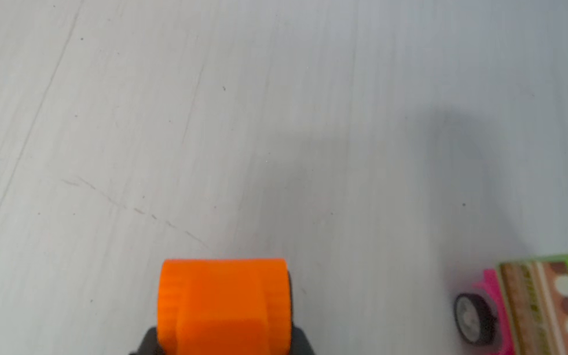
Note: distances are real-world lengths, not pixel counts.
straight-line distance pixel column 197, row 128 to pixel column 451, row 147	9.0 cm
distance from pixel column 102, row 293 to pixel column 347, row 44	12.0 cm
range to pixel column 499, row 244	14.1 cm
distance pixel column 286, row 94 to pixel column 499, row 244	8.3 cm
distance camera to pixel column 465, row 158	14.7 cm
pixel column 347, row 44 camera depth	15.4 cm
